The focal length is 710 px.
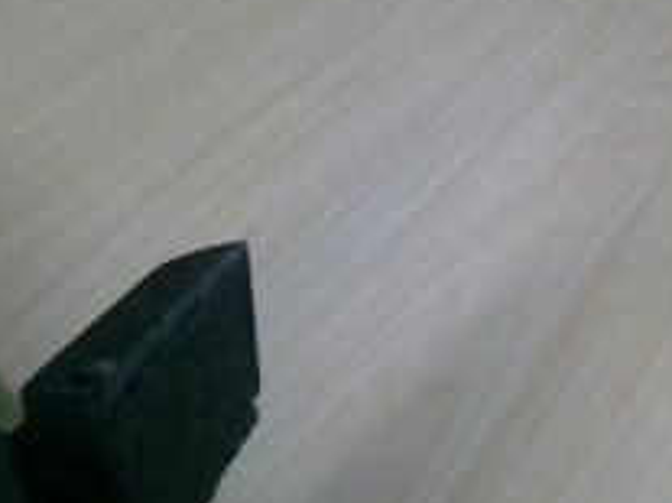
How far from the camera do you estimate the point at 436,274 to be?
0.836ft

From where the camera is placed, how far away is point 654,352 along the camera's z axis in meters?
0.233

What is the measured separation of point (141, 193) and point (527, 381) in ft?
0.524

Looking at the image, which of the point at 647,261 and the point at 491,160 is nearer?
the point at 647,261

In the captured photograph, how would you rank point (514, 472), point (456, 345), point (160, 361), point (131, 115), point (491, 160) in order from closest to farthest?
1. point (160, 361)
2. point (514, 472)
3. point (456, 345)
4. point (491, 160)
5. point (131, 115)

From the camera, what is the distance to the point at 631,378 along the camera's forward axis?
0.230 metres

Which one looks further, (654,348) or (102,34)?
(102,34)

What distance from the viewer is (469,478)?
0.722ft

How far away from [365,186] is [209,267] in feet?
0.616

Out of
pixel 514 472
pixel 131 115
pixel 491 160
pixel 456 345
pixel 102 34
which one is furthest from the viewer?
pixel 102 34

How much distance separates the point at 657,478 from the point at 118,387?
198 millimetres

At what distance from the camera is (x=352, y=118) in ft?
0.959

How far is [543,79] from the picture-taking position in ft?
0.968

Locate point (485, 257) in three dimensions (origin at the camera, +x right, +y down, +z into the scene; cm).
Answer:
(5.5, 0.2, 25.6)

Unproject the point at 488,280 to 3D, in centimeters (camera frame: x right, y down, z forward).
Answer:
(5.6, 1.1, 25.2)

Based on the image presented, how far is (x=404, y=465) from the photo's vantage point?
22.4 centimetres

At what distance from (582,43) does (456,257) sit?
12.7 centimetres

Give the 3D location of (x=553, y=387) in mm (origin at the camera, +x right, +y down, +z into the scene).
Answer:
(73, 46, 231)

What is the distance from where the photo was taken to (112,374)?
71 millimetres

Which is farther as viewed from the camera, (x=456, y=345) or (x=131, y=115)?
(x=131, y=115)

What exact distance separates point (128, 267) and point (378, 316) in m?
0.091

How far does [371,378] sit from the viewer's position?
0.784ft

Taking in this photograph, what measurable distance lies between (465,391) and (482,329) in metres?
0.023
